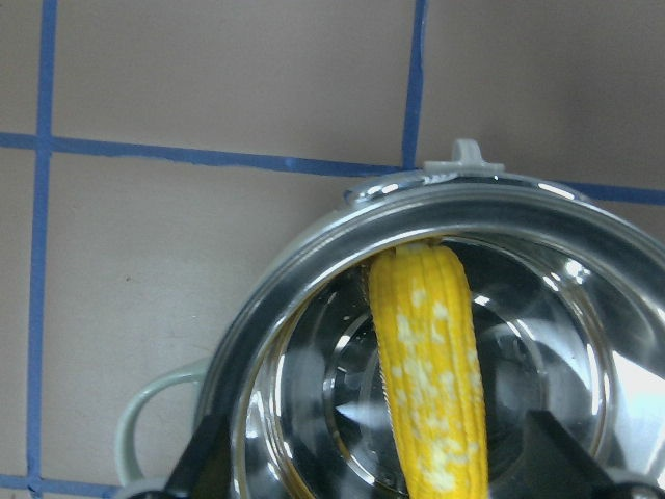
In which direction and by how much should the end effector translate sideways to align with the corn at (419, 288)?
right 1 in
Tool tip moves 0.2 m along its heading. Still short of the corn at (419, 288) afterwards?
nope
